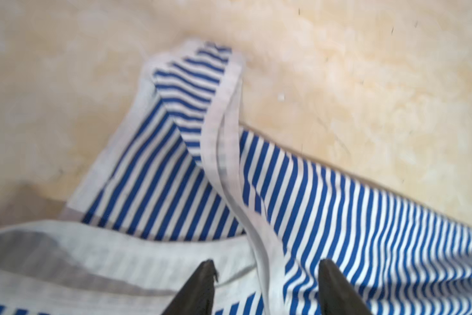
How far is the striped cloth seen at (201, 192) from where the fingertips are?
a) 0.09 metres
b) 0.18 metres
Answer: a
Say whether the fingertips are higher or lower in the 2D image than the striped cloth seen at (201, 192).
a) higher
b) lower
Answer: b
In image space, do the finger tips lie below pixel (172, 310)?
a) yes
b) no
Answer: b
